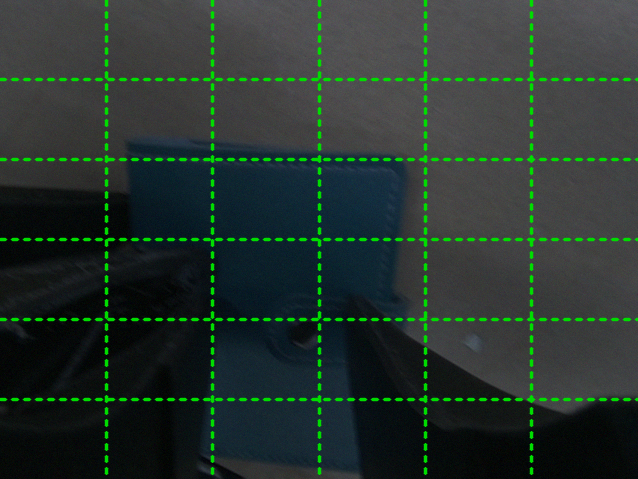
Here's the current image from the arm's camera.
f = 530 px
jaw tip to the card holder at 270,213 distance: 2.6 centimeters
